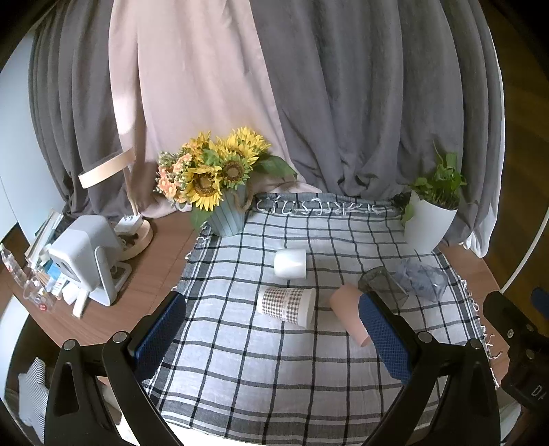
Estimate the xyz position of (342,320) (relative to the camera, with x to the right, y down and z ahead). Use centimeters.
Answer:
(12.1, 14.8, 32.4)

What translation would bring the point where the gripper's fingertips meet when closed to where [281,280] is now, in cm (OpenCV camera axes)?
(2.1, 6.6, 31.7)

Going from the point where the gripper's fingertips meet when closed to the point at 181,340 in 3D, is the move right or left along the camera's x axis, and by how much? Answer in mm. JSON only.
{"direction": "left", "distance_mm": 170}

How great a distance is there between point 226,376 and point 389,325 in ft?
1.035

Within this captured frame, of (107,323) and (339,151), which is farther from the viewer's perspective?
(339,151)

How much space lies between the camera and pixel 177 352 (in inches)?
12.41

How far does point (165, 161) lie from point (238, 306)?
338 mm

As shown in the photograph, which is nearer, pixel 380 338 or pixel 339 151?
pixel 380 338

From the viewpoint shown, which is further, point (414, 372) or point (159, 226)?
point (159, 226)

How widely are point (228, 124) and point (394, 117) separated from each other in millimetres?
433

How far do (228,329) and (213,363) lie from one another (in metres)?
0.074

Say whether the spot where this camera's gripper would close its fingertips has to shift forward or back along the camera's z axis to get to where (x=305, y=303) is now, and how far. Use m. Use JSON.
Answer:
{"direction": "forward", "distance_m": 0.193}

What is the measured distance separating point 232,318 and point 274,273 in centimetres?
12.6

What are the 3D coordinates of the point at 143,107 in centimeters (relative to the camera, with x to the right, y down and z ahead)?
(-40.2, -39.2, 48.1)

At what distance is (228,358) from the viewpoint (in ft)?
1.025

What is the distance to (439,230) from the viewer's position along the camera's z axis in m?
0.410

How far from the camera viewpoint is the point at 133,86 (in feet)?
1.366

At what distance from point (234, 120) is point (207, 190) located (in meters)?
0.242

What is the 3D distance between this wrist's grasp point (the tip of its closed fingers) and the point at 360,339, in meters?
0.241

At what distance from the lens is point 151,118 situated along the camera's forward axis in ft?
1.546

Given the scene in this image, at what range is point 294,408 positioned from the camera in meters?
0.238

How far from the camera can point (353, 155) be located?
532 mm

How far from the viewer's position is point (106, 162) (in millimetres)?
361

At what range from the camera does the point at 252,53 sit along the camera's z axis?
0.412m

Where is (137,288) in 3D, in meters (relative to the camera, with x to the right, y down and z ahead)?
(-0.338, 0.138, 0.440)

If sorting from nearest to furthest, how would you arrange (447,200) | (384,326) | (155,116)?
(384,326), (447,200), (155,116)

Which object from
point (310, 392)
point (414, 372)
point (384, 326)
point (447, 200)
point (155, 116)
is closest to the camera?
point (414, 372)
